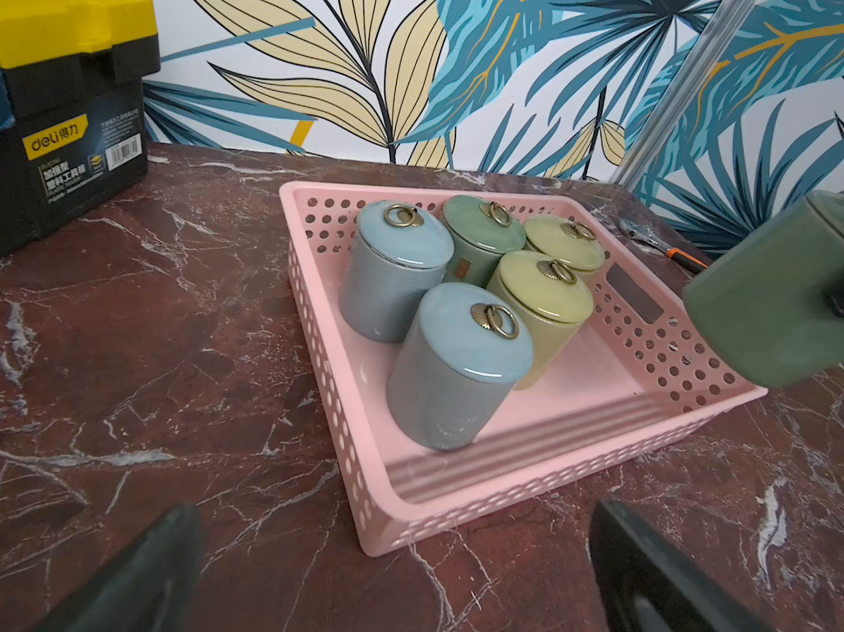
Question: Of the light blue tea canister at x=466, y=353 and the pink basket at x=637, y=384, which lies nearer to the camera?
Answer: The light blue tea canister, it seems.

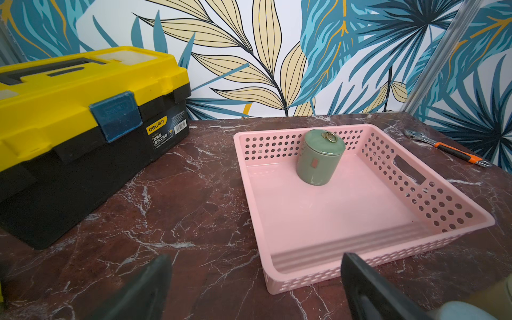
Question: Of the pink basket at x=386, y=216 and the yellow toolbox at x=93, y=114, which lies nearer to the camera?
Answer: The yellow toolbox, it seems.

